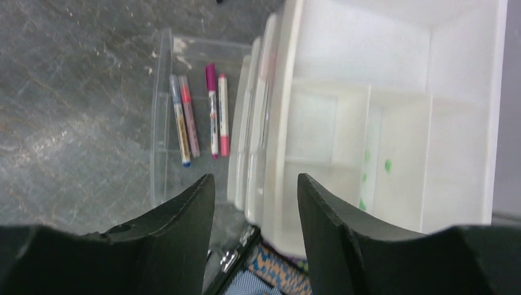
<question>Is the pink-capped marker located at (x=211, y=67) situated to the left of the gripper?</question>
<answer>Yes</answer>
<question>Determine whether the gripper lies to the right or left of the blue marker located at (x=174, y=82) in image coordinates.</question>
<answer>right</answer>
<question>Is the pink marker located at (x=223, y=83) to be moved right or left in the image to line up with the gripper, which stays still?</question>
<answer>right</answer>
<question>Would 4.3 in of travel straight ahead put the fingertips short of the pink-capped marker located at (x=211, y=67)?</question>
<answer>Yes</answer>
